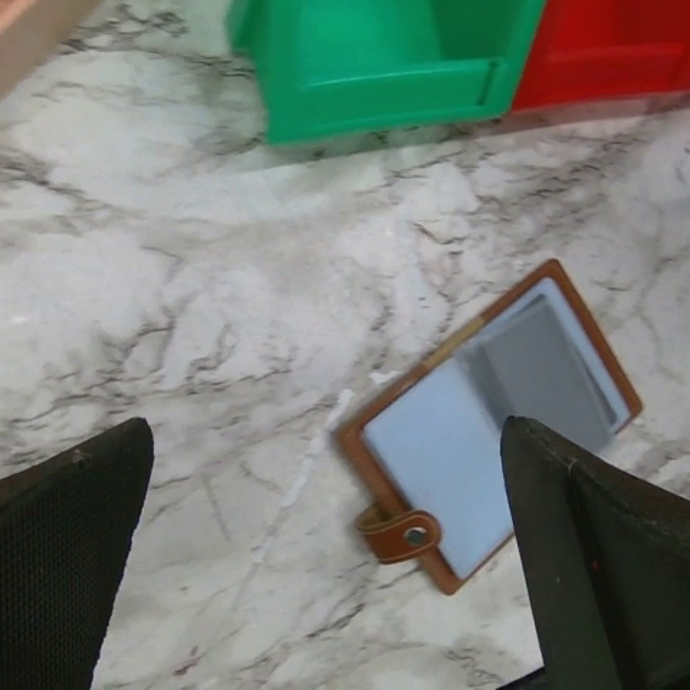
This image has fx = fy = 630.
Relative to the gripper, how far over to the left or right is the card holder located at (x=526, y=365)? 96 millimetres right, roughly.
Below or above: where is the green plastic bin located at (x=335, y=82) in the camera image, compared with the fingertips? In the camera image, the green plastic bin located at (x=335, y=82) is above the fingertips.
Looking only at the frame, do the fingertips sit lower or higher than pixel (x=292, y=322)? The fingertips are lower in the frame.
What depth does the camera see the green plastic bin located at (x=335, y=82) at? Estimated at 249 millimetres.
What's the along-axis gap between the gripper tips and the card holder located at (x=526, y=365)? 119 millimetres forward.
